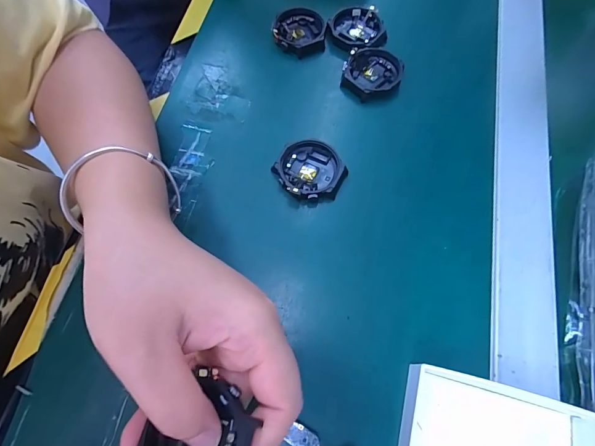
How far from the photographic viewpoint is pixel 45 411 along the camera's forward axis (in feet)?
0.689

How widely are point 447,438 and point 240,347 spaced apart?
0.492ft

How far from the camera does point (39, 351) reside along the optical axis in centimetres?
22.0

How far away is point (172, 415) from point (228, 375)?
0.032 metres

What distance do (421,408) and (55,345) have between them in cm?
23.8

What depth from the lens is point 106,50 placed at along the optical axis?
0.246m

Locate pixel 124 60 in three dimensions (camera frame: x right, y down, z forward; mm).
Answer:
(-130, -122, 251)

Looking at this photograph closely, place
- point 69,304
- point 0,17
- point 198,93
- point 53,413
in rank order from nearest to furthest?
point 0,17 < point 53,413 < point 69,304 < point 198,93

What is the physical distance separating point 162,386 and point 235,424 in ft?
0.120

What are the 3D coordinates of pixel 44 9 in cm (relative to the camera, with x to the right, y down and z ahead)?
(-16.5, -13.9, 21.7)

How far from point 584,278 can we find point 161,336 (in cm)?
27.3

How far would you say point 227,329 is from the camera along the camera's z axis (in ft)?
0.457

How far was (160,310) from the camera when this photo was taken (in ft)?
0.435

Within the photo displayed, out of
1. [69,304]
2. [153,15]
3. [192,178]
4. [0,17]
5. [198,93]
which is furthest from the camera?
[153,15]

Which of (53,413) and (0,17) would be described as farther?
(53,413)

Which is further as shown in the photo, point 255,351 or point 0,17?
point 0,17

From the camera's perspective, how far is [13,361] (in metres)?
0.219

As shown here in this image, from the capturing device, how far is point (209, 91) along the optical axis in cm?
30.6

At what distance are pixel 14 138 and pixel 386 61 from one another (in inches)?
11.90

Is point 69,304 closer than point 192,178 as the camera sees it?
Yes

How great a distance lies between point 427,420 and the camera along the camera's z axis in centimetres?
20.9

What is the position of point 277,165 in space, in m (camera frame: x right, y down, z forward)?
(-0.016, -0.045, 0.266)

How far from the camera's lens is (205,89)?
0.306 metres
